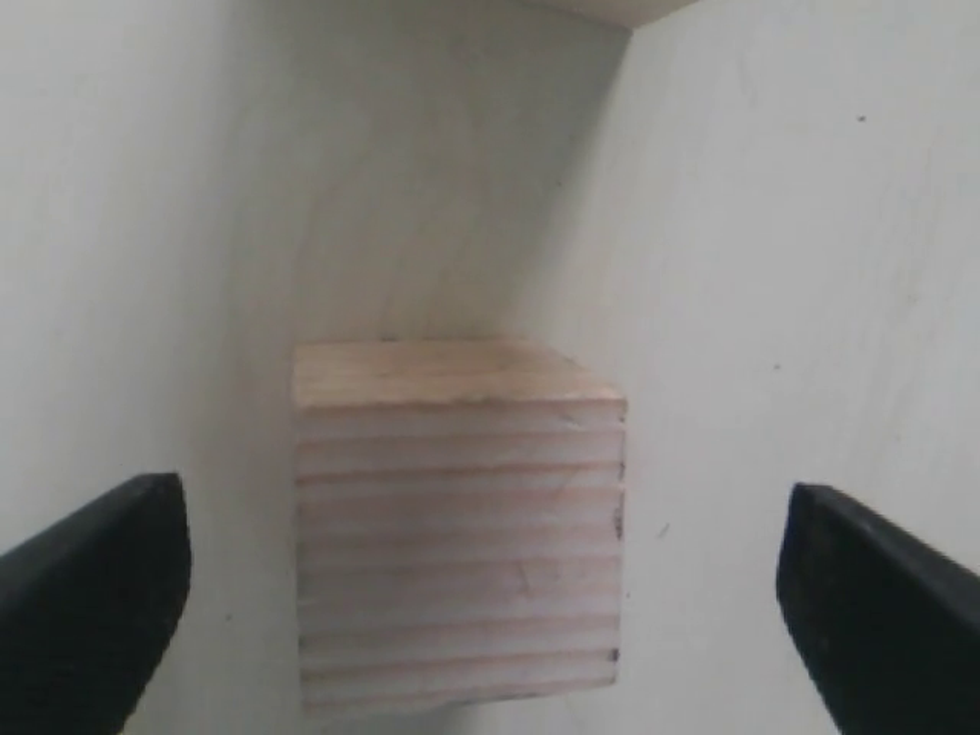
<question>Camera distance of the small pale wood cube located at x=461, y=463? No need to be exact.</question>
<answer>About 11 centimeters</answer>
